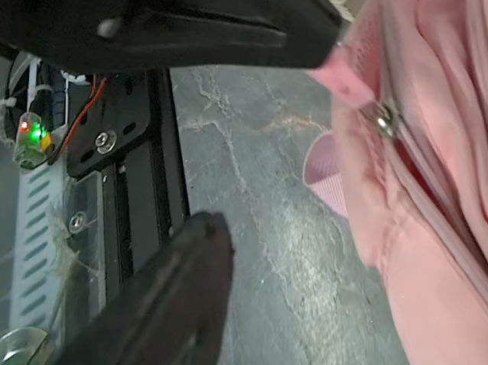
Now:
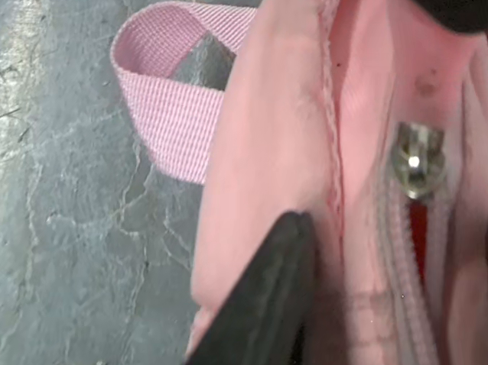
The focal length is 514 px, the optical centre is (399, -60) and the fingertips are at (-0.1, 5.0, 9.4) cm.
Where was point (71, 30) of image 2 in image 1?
[262, 189]
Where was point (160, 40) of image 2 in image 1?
[325, 157]
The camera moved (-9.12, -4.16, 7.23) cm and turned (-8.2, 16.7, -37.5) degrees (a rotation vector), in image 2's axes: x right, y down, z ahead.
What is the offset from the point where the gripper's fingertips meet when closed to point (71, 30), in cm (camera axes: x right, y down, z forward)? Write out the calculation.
Same point in image 1: (262, 189)
Lens distortion: small, but non-square pixels can throw off triangulation
Depth: about 21.8 cm
Right of the camera: about -13.9 cm
Down from the camera: about 3.6 cm
From the fingertips = (right, down, depth) - fingertips = (-13.9, 3.6, 21.8) - (-0.1, 5.0, 9.4) = (-13.8, -1.4, 12.4) cm
Between the fingers? no
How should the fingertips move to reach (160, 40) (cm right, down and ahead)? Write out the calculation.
Same point in image 1: (325, 157)
Lens distortion: small, but non-square pixels can throw off triangulation
Depth: about 19.9 cm
Right of the camera: about -9.3 cm
Down from the camera: about 3.6 cm
From the fingertips = (right, down, depth) - fingertips = (-9.3, 3.6, 19.9) - (-0.1, 5.0, 9.4) = (-9.2, -1.4, 10.5) cm
Between the fingers? no
